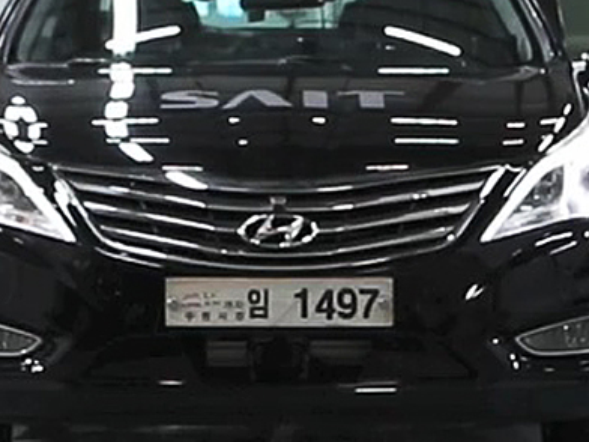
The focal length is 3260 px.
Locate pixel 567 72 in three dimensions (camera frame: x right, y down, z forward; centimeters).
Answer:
(57, -31, 685)

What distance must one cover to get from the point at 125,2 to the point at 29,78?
397 millimetres

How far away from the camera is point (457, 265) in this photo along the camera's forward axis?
612cm

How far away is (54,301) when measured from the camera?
6087 mm

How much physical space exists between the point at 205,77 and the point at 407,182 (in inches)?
25.7

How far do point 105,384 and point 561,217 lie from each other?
0.93 meters

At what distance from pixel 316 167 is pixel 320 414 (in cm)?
47

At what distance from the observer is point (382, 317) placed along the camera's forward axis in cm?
609

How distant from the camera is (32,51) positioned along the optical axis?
698 cm

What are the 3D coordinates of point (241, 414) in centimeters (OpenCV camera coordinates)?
(-10, 36, 607)

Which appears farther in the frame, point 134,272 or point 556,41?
point 556,41

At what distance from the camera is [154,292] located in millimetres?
6046

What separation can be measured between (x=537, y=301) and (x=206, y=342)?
0.64 m

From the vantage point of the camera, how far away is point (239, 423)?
6147mm

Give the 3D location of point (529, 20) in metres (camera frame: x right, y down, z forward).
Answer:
(0.51, -0.44, 7.09)

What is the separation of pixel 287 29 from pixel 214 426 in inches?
33.9

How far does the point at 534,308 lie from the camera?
20.2 feet

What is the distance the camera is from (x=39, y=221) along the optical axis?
6.15 m

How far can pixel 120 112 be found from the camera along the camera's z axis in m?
6.43
